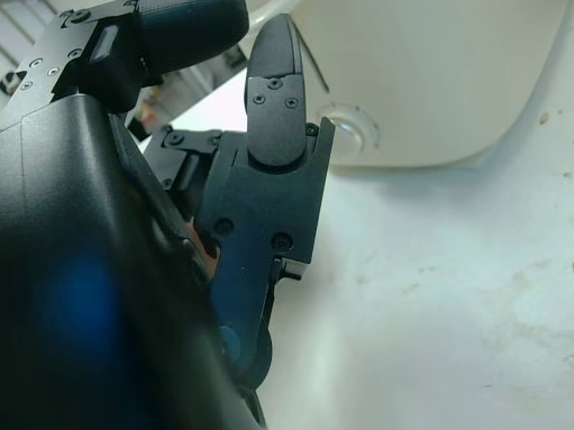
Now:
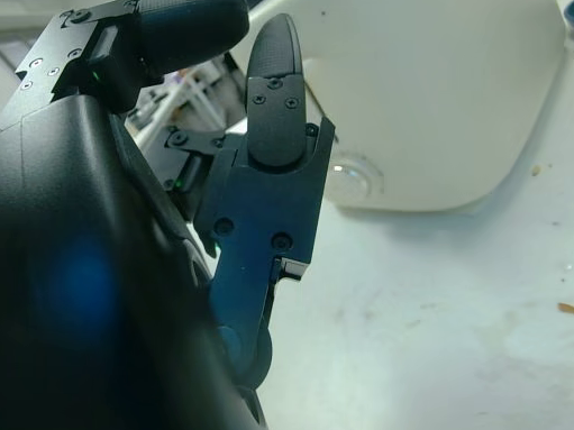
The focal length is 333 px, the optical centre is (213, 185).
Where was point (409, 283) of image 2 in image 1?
[405, 245]
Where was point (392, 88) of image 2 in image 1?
[392, 21]
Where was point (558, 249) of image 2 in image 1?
[572, 203]
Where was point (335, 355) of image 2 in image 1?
[325, 324]
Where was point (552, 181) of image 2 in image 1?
[563, 129]
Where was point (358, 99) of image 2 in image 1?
[353, 37]
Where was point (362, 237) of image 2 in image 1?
[354, 198]
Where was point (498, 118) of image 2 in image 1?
[508, 57]
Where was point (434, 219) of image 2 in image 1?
[432, 175]
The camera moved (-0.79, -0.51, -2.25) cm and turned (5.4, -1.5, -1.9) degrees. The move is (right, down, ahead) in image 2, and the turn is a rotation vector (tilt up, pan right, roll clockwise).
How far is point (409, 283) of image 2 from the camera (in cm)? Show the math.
Same point in image 1: (405, 245)
Lens distortion: small
Without the rotation = (405, 245) rotated by (-5.4, 1.5, 1.9) degrees = (419, 286)
Disparity in x = 419 − 409 = 10 px
Pixels from centre = 419 − 213 = 206 px
Depth = (focal length × move right − pixels from centre × move ahead) / disparity = (333 × (-0.79) − 206 × (-2.25)) / 10 = (-263.07 − (-463.5)) / 10 = 200.43 / 10 = 20.0 cm
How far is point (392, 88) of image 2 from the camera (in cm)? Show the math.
Same point in image 1: (392, 21)
Lens distortion: small
Without the rotation = (392, 21) rotated by (-5.4, 1.5, 1.9) degrees = (401, 62)
Disparity in y = 62 − 88 = -26 px
Pixels from centre = 62 − 185 = -123 px
Depth = (focal length × move down − pixels from centre × move ahead) / disparity = (333 × (-0.51) − (-123) × (-2.25)) / (-26) = (-169.83 − 276.75) / (-26) = -446.58 / (-26) = 17.2 cm
